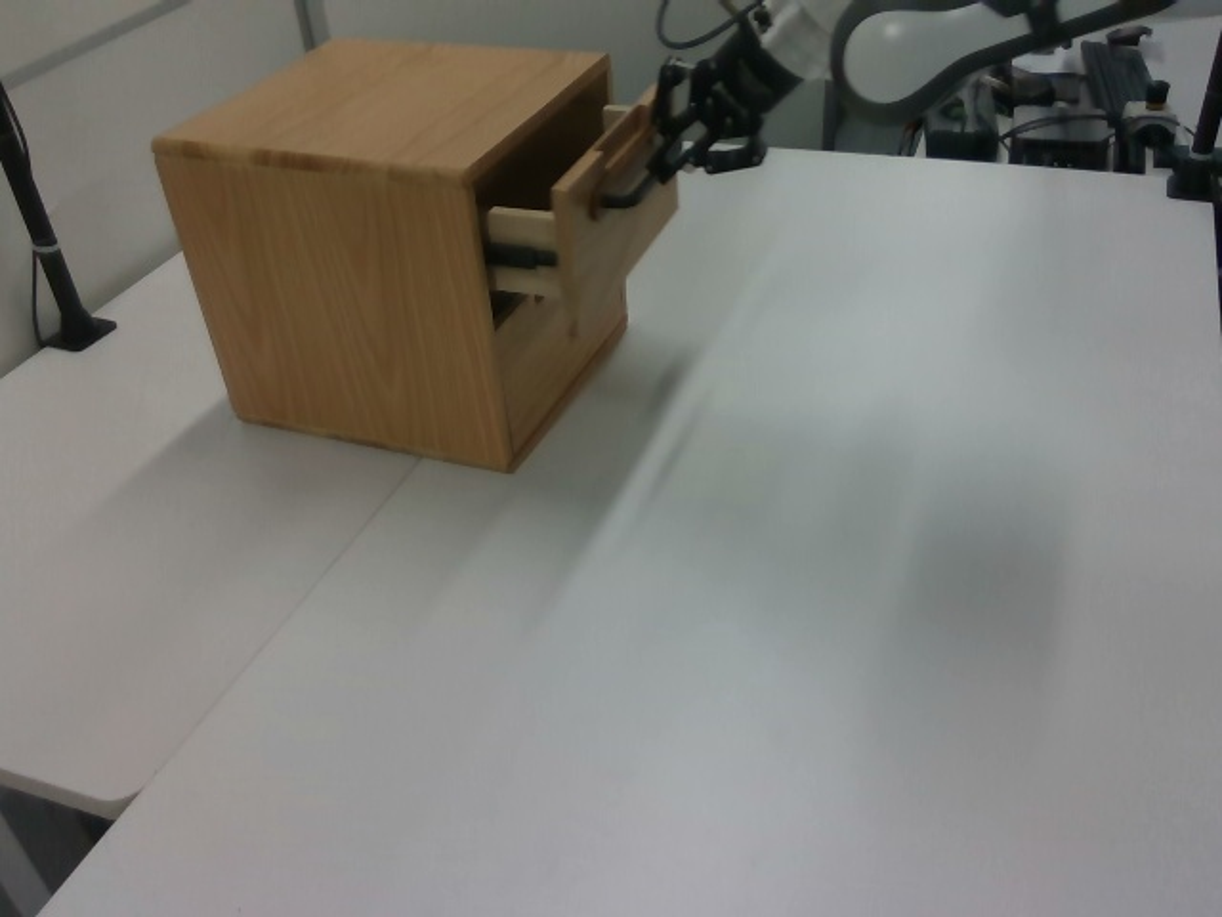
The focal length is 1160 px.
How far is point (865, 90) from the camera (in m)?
0.898
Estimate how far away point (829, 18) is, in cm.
97.9
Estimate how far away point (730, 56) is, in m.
1.044
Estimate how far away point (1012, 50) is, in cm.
85.3
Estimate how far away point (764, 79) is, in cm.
103.5
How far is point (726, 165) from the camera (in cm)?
112.6
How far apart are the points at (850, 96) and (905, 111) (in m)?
0.045
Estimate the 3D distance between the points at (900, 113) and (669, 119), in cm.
28.0
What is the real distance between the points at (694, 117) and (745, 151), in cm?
5.9
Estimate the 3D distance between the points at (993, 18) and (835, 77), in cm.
12.7
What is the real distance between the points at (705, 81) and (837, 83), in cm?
18.8
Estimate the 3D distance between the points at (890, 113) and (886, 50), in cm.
4.9
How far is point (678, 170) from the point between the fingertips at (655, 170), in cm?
2.7
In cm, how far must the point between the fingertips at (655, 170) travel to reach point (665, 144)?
3.6
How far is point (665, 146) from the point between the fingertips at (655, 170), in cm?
3.7
